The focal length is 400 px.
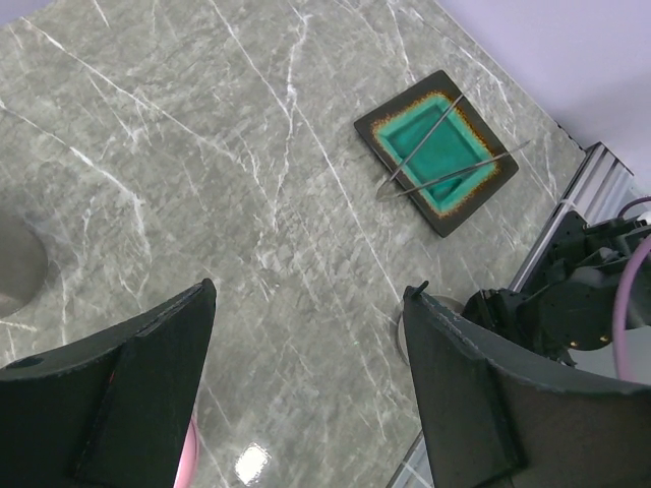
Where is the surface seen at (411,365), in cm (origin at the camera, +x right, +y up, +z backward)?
(3.0, -4.1, -13.6)

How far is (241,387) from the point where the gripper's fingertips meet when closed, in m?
0.334

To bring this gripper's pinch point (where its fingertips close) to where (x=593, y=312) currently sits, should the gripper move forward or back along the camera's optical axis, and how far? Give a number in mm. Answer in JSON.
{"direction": "forward", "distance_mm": 162}

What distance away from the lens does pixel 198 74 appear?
52.9cm

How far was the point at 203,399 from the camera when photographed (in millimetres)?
426

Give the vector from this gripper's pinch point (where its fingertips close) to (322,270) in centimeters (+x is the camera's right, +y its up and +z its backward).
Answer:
(0.4, -1.3, -35.9)

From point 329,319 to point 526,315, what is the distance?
0.221m

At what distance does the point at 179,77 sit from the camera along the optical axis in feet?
1.704

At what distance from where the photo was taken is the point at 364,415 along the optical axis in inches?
18.74

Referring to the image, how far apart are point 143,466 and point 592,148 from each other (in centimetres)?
90.5

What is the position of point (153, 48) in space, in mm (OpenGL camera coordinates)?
(-225, 261, -518)

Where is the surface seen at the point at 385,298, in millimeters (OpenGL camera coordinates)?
(80, -68, -526)

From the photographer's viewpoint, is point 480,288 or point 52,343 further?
point 480,288

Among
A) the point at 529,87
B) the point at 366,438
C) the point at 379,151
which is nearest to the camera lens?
the point at 366,438

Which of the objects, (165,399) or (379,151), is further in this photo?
(379,151)

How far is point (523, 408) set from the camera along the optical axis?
0.196ft

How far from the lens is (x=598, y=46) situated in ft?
2.148

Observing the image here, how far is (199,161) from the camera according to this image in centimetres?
49.7

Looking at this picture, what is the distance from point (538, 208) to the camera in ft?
2.166

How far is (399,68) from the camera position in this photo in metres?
0.646

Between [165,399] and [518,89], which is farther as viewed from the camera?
[518,89]

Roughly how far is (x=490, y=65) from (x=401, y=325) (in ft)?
1.707

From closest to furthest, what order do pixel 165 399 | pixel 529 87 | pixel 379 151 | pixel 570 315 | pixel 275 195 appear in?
pixel 165 399 → pixel 570 315 → pixel 275 195 → pixel 379 151 → pixel 529 87

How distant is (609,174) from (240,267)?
2.320 feet

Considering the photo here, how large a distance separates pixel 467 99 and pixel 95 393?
0.725 meters

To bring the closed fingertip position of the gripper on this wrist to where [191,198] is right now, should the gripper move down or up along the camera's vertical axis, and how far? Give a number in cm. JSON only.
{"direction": "up", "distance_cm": 7.6}

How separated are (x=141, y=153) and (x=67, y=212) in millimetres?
107
